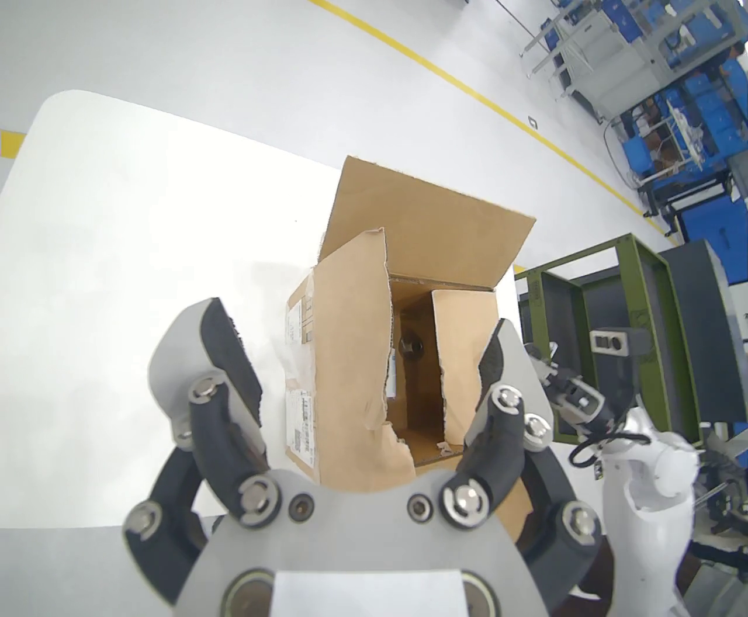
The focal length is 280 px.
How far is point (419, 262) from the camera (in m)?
0.370
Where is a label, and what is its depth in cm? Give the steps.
Position in the image: (300, 404)
Endpoints: (299, 389), (301, 459)
Apparent size = √((301 − 299)² + (459 − 389)²) = 70 px
Real size ≈ 8.5 cm
Distance from the camera = focal length × real size ÷ apparent size = 280 × 8.5 ÷ 70 = 34.0 cm
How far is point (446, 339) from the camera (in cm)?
37.5
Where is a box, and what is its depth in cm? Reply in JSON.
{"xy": [390, 324], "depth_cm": 20.5}
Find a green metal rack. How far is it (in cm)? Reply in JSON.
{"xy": [632, 294], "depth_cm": 79.6}
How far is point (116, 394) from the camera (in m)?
0.335
